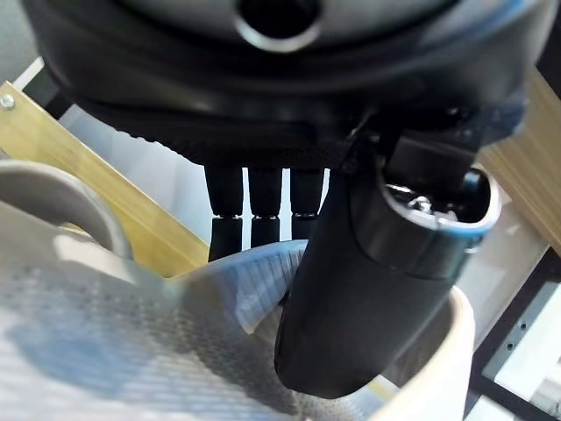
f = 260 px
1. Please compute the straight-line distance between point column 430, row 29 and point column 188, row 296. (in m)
Roughly 0.105 m.
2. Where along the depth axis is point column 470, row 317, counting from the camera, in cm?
Roughly 7.9 cm.
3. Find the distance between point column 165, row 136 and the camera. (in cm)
Roughly 6.0 cm.
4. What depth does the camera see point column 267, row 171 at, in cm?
Roughly 13.9 cm.
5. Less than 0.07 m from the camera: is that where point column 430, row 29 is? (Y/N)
Y.
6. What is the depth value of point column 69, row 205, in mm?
Roughly 140 mm.
